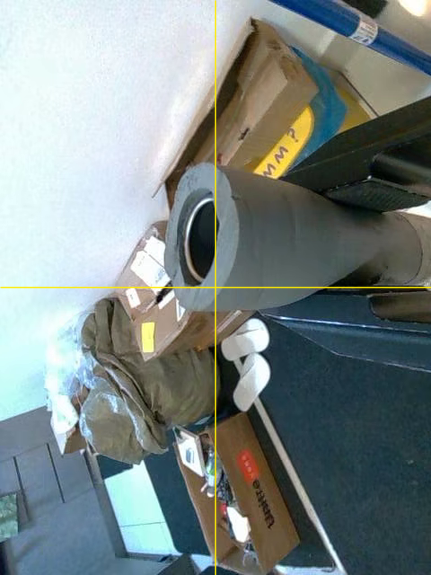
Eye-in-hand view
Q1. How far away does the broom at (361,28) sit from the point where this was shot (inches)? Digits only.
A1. 17.9

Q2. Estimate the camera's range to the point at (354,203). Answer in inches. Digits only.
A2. 3.0

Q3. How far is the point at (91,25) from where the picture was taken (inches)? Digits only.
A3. 21.3

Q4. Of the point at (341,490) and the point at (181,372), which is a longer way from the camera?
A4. point at (181,372)

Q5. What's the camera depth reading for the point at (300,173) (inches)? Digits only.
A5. 3.1

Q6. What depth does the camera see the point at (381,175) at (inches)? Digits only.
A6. 2.6

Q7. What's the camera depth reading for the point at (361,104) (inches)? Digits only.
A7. 32.1

